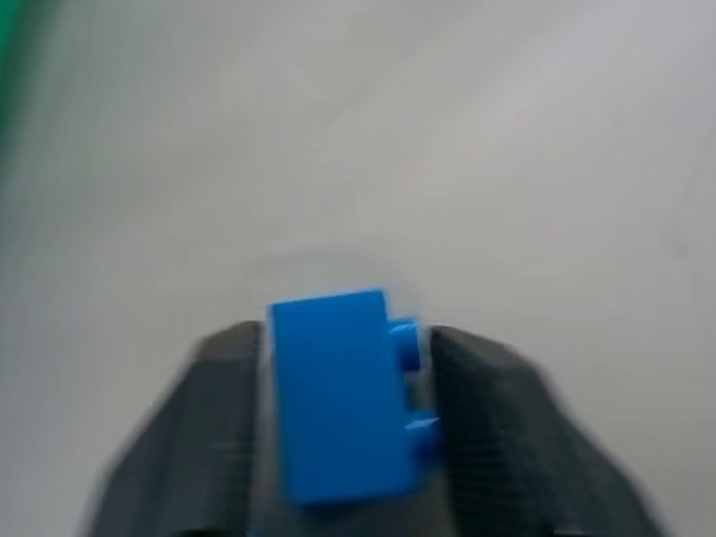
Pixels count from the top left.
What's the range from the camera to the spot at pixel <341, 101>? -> The spot at pixel <341, 101> appears at a camera distance of 135mm.
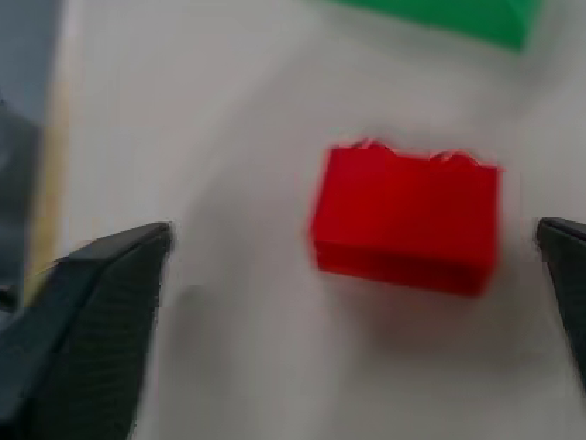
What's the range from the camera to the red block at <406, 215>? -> The red block at <406, 215> appears at a camera distance of 92mm.
